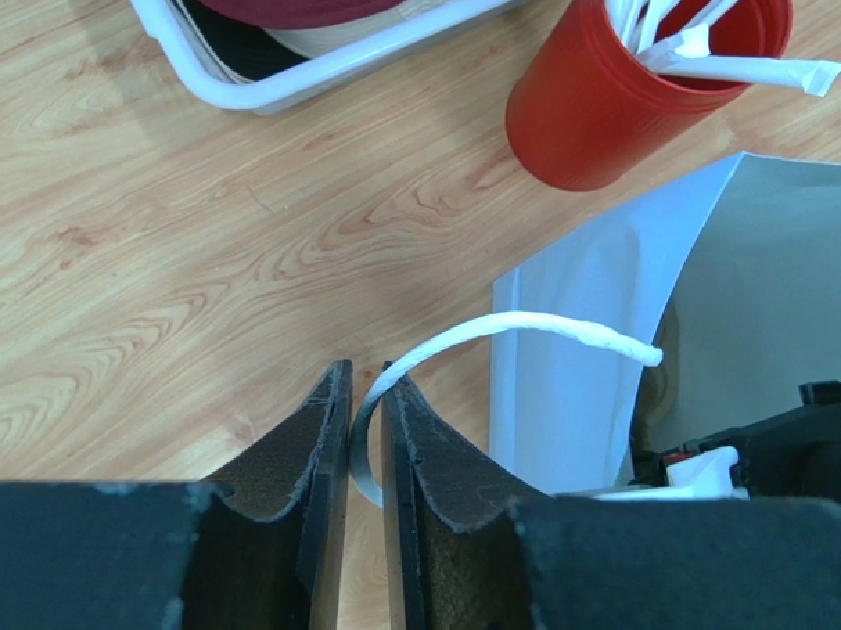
In gripper-forward terms, how far away is the white paper bag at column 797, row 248 from the tips in centimetres? No need to be exact. Digits only.
Answer:
11
Which side would I find the white paper bag on relative to my fingers, left or right?
Answer:
right
